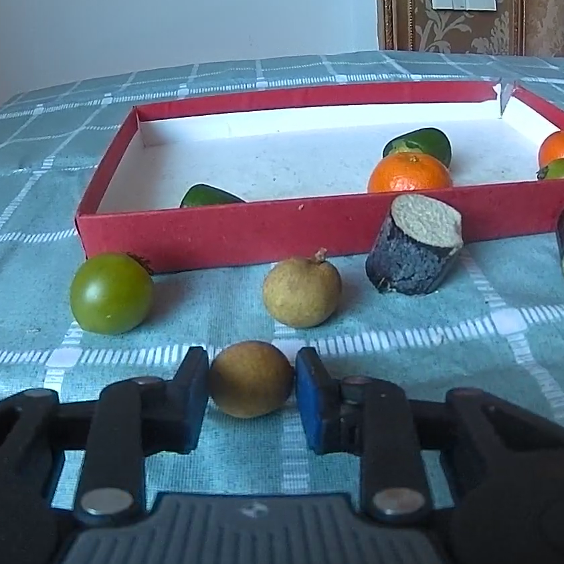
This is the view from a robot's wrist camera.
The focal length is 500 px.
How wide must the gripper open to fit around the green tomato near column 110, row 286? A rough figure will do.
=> ~33 mm.
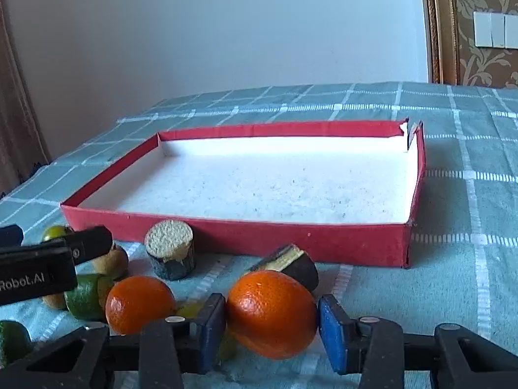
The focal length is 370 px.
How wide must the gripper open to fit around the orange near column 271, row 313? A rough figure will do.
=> ~35 mm.
